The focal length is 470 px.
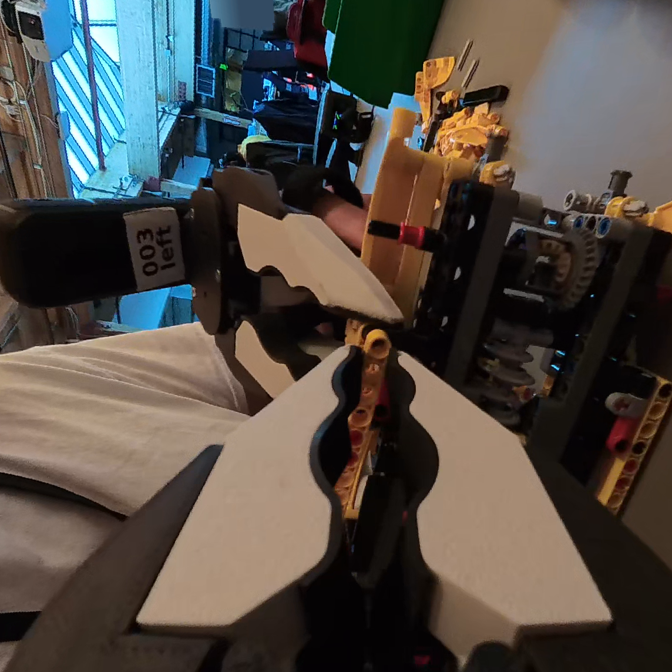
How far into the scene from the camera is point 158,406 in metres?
0.469

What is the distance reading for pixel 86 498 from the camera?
38.2 cm

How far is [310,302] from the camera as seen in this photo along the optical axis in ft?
0.800

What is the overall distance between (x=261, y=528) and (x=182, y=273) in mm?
223

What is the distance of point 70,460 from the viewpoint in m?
0.398

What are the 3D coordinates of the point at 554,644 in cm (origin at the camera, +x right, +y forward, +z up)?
(2.8, 5.4, -4.0)

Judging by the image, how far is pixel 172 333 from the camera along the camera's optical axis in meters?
0.548

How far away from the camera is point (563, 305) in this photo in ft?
0.526

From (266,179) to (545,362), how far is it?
134 mm

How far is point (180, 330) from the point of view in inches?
21.89

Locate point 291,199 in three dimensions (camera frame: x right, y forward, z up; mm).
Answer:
(-19, 225, 58)

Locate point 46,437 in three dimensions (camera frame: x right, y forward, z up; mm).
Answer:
(-243, 415, -91)

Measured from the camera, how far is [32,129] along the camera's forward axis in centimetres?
488.9

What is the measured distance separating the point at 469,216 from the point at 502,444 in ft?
0.287

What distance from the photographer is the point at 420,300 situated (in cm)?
16.6
